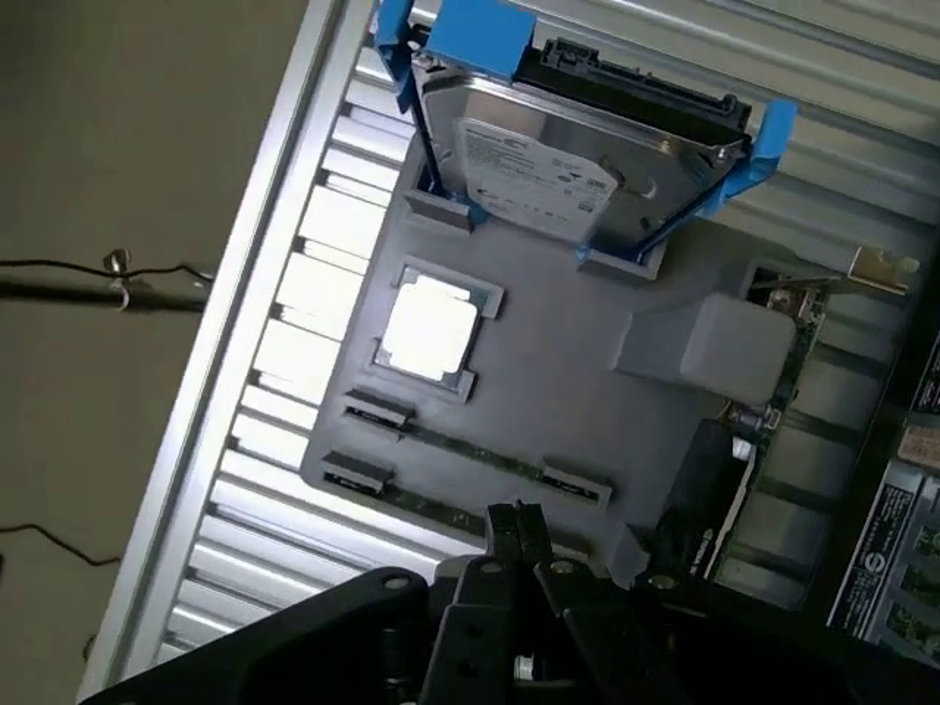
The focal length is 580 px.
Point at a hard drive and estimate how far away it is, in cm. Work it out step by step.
Pixel: (589, 150)
Endpoints: (417, 92), (712, 190)
Apparent size = √((712 − 417)² + (190 − 92)²) = 311 px
Actual size ≈ 10.0 cm
Depth = focal length × actual size ÷ apparent size = 580 × 10.0 ÷ 311 = 18.6 cm
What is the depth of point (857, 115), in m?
0.307
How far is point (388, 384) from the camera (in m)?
0.314
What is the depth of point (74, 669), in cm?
123.2
